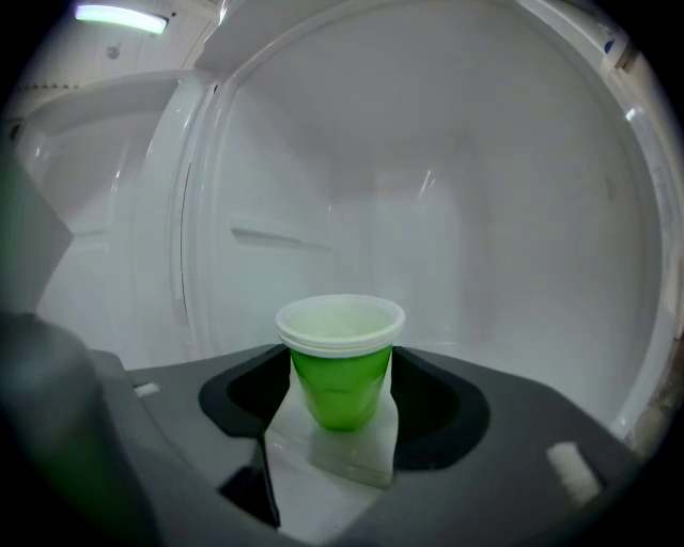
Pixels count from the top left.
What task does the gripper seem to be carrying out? It seems to be picking up or placing a small container.
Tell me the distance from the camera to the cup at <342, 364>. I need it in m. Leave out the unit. 0.066
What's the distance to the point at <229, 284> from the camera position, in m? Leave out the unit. 0.105
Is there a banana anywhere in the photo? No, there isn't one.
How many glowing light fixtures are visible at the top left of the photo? There is one glowing light fixture.
